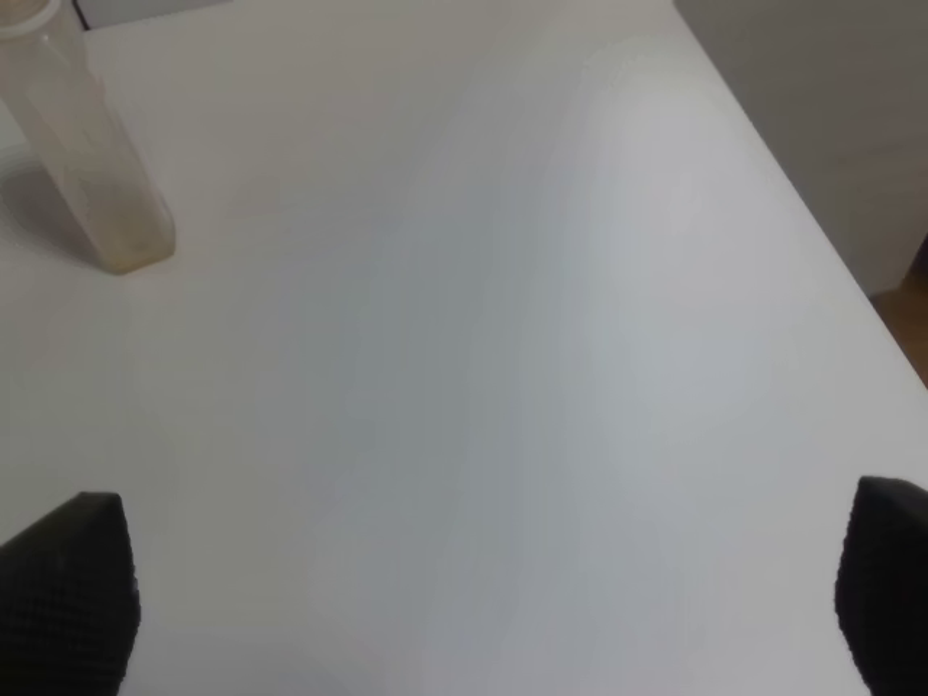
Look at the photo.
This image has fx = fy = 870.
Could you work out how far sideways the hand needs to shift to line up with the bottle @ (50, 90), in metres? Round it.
Best guess: 0.19 metres to the left.
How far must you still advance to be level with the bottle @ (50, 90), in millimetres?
318 millimetres in the pointing direction.
